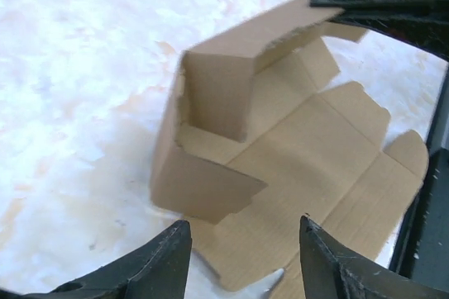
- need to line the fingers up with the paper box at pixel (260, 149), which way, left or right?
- right
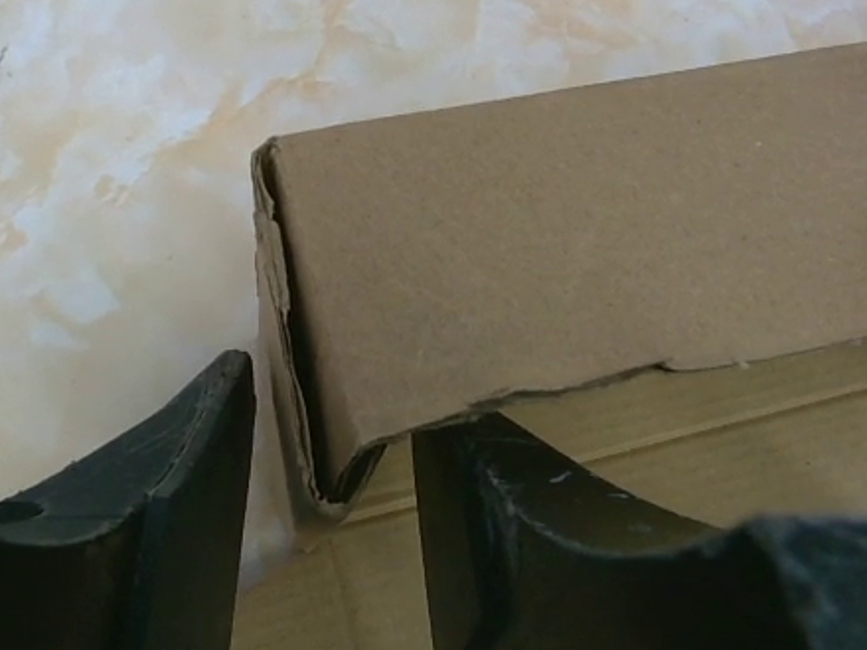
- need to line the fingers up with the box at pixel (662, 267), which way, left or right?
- right
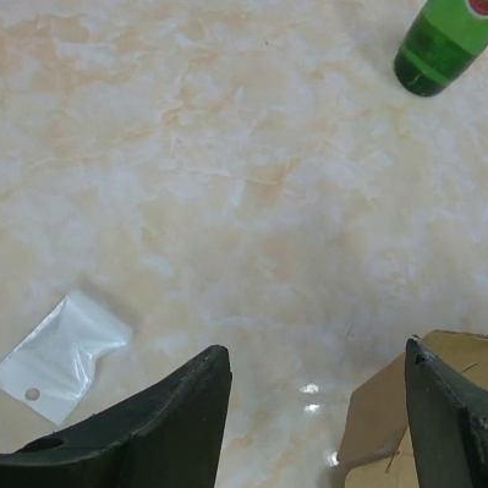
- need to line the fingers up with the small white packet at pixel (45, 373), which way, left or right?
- left
